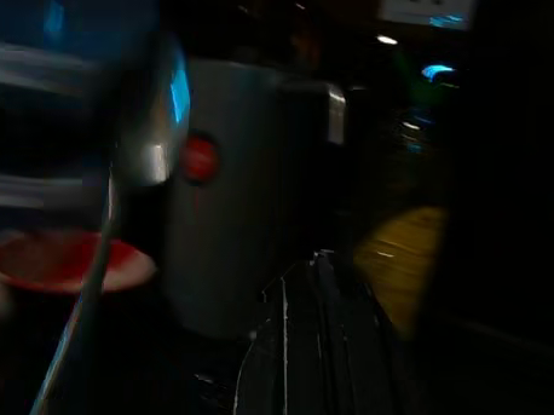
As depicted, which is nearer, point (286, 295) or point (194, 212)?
point (286, 295)

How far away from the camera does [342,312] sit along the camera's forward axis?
0.09 m

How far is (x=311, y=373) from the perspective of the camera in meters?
0.07

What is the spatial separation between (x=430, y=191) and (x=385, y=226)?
5.3 centimetres

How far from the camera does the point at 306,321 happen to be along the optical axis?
0.272 ft

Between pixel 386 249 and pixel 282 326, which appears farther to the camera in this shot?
pixel 386 249

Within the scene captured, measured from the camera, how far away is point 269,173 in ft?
1.38

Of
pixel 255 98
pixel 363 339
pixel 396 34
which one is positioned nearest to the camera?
pixel 363 339

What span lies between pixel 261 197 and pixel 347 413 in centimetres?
35.8

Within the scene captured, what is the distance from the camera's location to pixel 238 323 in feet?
1.49

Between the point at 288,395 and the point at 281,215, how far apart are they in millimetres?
373

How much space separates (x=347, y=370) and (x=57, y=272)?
0.43m

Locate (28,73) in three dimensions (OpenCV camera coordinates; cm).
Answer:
(-20.7, -11.2, 40.7)

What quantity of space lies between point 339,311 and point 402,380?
0.050 feet

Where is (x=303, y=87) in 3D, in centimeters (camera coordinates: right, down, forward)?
(1.9, -8.5, 34.7)

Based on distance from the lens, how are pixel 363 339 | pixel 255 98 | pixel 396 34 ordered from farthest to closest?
pixel 396 34
pixel 255 98
pixel 363 339

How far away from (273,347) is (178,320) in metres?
0.40

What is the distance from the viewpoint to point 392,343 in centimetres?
8.2

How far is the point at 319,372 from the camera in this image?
0.07m

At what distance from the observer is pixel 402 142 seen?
417 millimetres

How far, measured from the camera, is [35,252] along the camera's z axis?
436mm

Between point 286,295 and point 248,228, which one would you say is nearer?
point 286,295

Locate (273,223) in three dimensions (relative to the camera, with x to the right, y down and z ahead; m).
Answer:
(-0.002, 0.013, 0.440)
